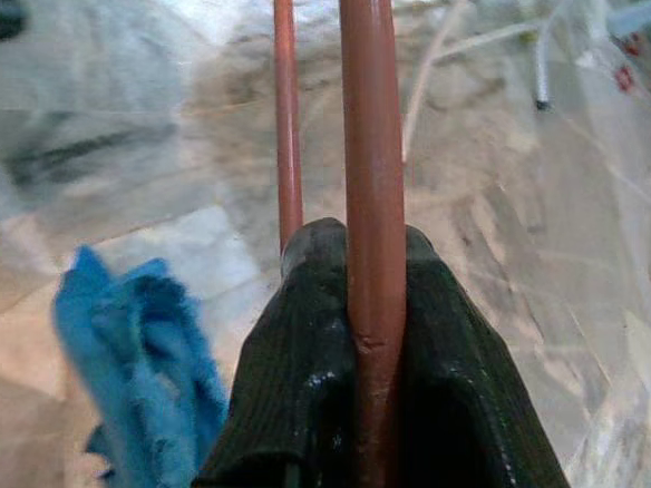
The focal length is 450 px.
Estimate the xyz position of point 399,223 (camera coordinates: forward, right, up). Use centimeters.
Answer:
(6.4, 1.0, 0.3)

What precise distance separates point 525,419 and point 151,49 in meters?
0.864

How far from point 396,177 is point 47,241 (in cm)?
75.6

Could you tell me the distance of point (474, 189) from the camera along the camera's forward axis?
1107 mm

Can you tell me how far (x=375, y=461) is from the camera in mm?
61

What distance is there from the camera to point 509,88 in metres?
1.187

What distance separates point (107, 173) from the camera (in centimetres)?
72.9

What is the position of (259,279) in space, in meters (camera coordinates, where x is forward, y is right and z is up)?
(0.846, -0.123, -0.065)

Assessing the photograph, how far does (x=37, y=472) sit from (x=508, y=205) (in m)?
1.102

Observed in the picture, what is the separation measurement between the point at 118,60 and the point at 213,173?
0.238 m

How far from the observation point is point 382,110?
0.065 metres

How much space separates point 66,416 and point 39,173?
1.218ft

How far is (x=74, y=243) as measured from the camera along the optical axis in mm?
702

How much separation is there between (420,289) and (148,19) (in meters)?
0.871

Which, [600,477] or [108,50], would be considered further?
[600,477]

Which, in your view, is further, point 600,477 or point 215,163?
point 600,477

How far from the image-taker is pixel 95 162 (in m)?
0.721

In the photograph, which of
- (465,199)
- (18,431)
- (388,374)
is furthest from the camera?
(465,199)

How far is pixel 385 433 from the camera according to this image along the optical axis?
0.200 feet

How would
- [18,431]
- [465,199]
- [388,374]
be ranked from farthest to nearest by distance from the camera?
1. [465,199]
2. [18,431]
3. [388,374]

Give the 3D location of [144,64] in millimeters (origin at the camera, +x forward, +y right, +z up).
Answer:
(766, -308, 306)

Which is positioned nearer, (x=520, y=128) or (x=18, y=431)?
(x=18, y=431)

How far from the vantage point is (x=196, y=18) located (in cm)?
81.3
